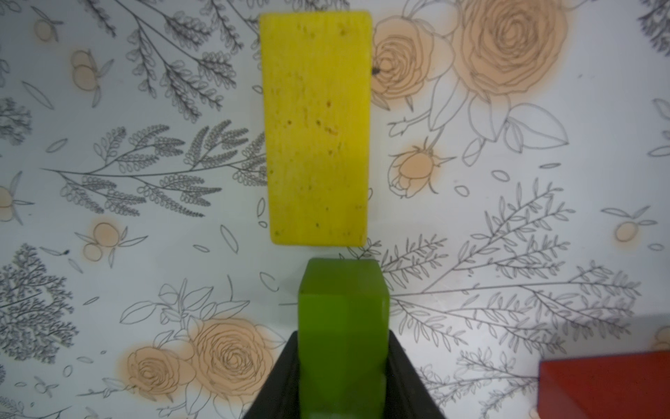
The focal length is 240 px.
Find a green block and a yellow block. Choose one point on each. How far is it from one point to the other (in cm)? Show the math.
Green block: at (343, 295), depth ≈ 7.4 cm
Yellow block: at (315, 47), depth ≈ 6.1 cm
Difference in the image plane ≈ 6.6 cm
Depth difference = 7.4 - 6.1 = 1.3 cm
Straight-line distance = sqrt(difference in the image plane^2 + depth difference^2) = sqrt(6.6^2 + 1.3^2) = 6.7 cm
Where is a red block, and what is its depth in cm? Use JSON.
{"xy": [605, 387], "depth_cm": 9.4}
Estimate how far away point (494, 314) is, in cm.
10.5
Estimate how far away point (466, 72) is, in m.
0.087
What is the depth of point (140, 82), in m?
0.092
